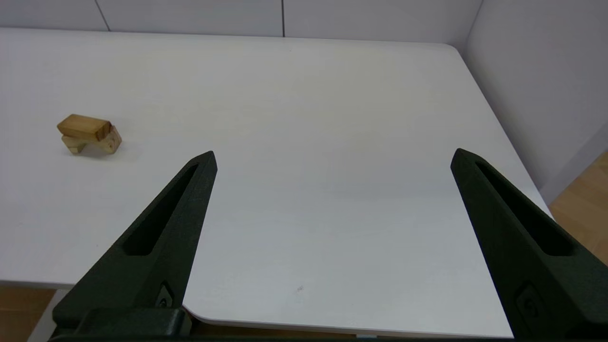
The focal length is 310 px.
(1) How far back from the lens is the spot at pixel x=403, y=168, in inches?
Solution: Roughly 16.1 in
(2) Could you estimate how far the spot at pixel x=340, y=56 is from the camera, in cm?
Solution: Roughly 62.9 cm
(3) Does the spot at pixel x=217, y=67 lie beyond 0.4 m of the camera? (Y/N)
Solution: Y
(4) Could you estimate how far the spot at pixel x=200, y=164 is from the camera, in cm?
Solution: Roughly 11.1 cm
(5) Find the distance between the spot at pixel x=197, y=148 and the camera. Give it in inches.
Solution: Roughly 17.0 in
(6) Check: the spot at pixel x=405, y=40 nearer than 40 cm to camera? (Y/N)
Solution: N
